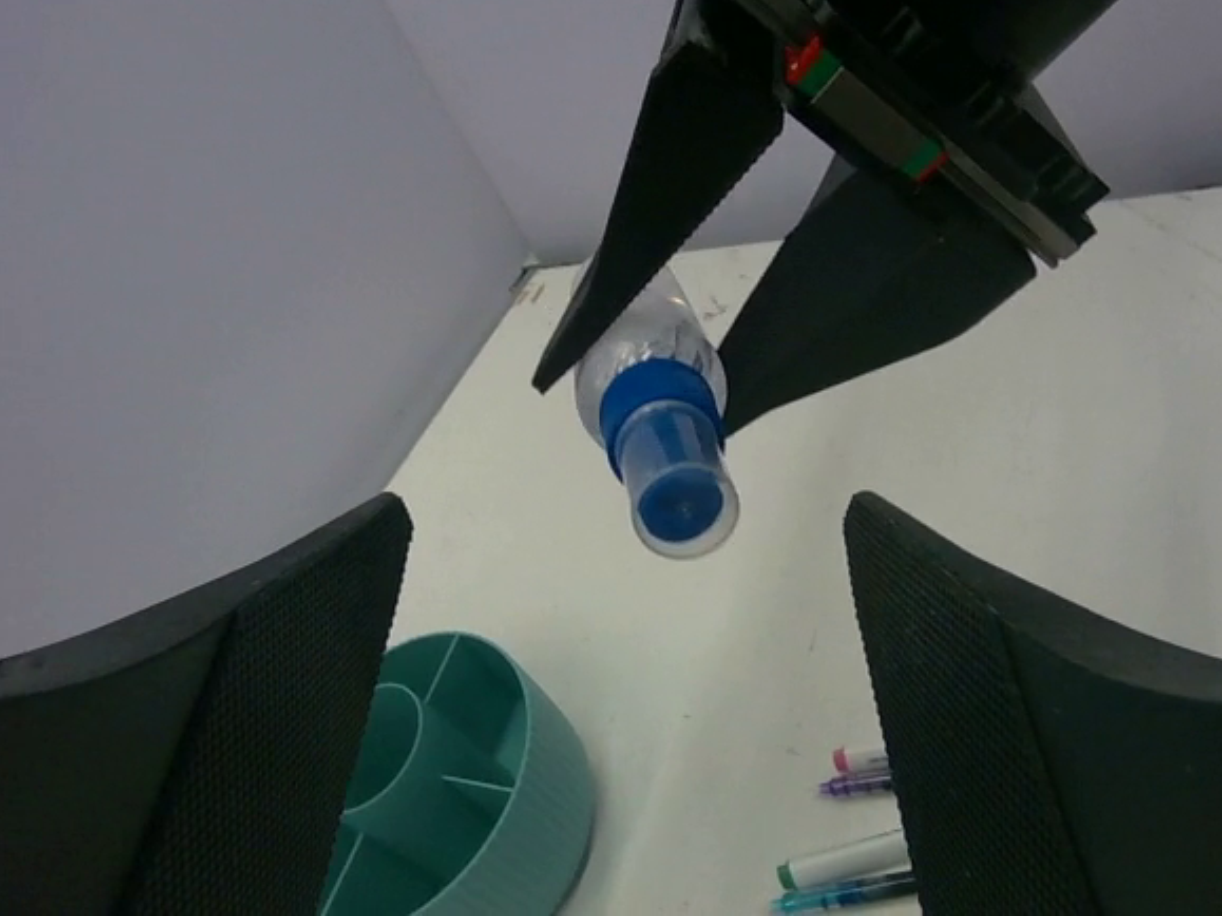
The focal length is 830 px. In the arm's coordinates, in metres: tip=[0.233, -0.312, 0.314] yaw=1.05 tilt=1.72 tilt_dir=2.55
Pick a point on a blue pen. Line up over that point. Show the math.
Blue pen: at (891, 885)
Spot straight below the gripper: below the image
Error right in the image ≈ -0.008 m
Error up in the image ≈ 0.048 m
Image right, in the arm's axes = (cos(yaw), sin(yaw)) = (cos(1.05), sin(1.05)) = (0.498, 0.867)
Image up, in the arm's axes = (-sin(yaw), cos(yaw)) = (-0.867, 0.498)
Move = error right × image right + error up × image up = -0.008 × (0.498, 0.867) + 0.048 × (-0.867, 0.498) = (-0.046, 0.017) m
New position = tip + move = (0.233, -0.312) + (-0.046, 0.017) = (0.187, -0.295) m
Distance to move = √((-0.046)² + 0.017²) = 0.049 m
Already lined up (within 0.02 m)? 0.049 ≥ 0.02, so no
